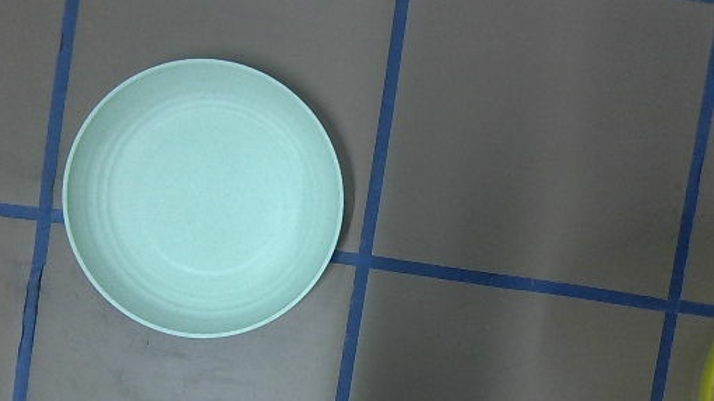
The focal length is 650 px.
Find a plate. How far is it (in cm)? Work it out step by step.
Pixel: (204, 181)
Edge pixels: (63, 198), (341, 198)
Span in pixels = 341 − 63 = 278 px
Real span ≈ 19.9 cm
Depth = focal length × real span / span in pixels = 650 × 19.9 / 278 = 46.5 cm
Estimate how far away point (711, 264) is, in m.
0.506
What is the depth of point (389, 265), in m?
0.499
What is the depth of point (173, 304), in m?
0.486
